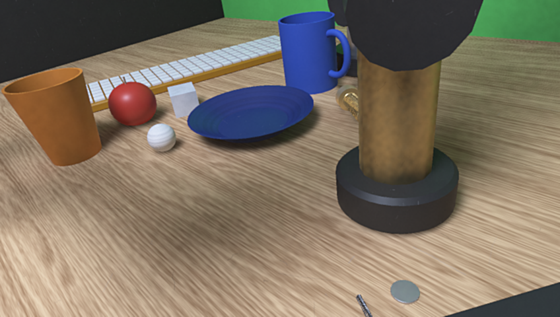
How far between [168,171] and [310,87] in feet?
0.81

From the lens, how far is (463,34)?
0.22m

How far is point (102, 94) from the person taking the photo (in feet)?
2.09

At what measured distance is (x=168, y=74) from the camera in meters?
0.70

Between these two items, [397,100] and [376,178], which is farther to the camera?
[376,178]

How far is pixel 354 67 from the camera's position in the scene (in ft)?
1.93

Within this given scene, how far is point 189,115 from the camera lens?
49.1cm

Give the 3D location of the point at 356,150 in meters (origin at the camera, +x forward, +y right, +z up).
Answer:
(0.342, 0.069, 0.007)

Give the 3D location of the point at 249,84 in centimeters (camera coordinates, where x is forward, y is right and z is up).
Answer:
(63.4, -5.1, 12.3)

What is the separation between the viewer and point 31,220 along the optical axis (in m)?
0.38

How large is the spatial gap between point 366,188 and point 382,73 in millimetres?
90

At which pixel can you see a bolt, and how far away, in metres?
(348,99), 0.475 metres

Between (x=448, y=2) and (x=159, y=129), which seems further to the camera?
(x=159, y=129)

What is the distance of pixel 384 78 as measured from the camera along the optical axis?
252mm

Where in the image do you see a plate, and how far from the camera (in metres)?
(250, 113), 0.522 metres

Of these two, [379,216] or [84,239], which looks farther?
[84,239]

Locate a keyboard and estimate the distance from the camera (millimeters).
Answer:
(191, 69), 694 millimeters

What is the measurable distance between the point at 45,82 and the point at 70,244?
24.7cm

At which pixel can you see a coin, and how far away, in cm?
(405,292), 24.7 cm

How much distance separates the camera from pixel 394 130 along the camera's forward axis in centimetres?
26.7

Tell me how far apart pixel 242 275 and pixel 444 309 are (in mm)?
138
